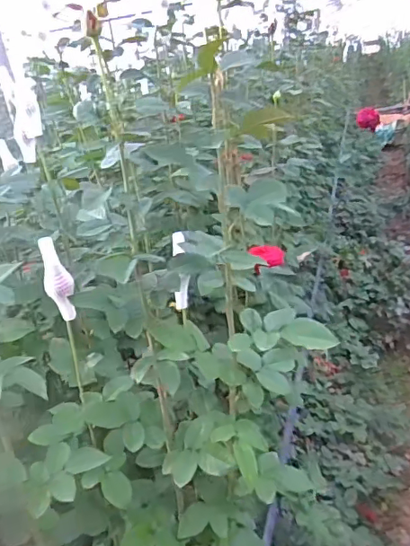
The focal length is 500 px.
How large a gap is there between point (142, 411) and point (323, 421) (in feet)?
3.738

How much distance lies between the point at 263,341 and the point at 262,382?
5.28 inches

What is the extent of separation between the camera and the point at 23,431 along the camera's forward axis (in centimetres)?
64.8

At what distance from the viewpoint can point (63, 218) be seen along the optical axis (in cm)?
65.2

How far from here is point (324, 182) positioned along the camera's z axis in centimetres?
270.0

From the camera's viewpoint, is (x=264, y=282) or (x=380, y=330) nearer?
(x=264, y=282)

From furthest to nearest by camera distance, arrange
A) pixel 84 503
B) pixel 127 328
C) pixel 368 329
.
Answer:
pixel 368 329 > pixel 84 503 > pixel 127 328

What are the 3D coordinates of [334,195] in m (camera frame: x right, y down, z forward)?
(0.693, -0.419, 2.709)

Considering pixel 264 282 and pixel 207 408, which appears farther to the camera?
pixel 264 282

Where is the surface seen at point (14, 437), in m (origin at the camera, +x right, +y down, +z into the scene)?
(-0.238, 0.206, 0.634)

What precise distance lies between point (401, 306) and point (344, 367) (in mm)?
610

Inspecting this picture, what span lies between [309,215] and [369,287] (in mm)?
513

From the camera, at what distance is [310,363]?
79.12 inches

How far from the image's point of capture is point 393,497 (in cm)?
175.6

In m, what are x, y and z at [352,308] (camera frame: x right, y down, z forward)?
(0.710, 0.170, 2.464)

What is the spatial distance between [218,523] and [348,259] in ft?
6.798

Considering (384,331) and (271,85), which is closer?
(271,85)

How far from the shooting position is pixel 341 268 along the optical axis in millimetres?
2614

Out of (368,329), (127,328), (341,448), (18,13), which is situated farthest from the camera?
(368,329)

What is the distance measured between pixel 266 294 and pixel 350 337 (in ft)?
4.748

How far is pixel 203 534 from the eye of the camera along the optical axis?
0.685 meters

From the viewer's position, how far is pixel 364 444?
66.08 inches

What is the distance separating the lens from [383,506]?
1752mm
